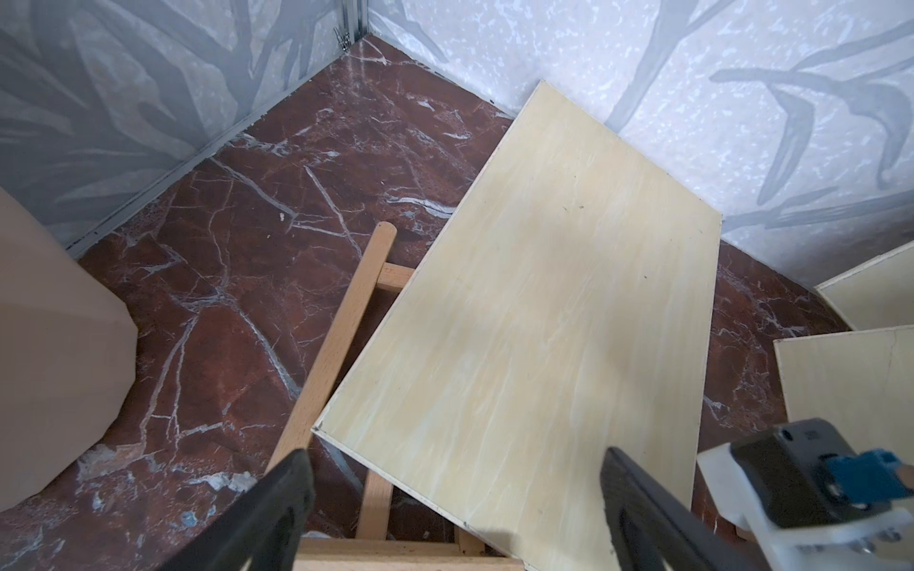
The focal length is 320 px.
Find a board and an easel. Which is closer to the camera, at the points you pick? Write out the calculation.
Board: at (534, 355), depth ≈ 27.6 cm
Easel: at (366, 552), depth ≈ 19.0 cm
Comparison: 19.0 < 27.6
Closer to the camera: easel
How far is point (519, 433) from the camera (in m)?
0.249
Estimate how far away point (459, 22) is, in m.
0.419
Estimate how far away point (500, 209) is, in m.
0.321
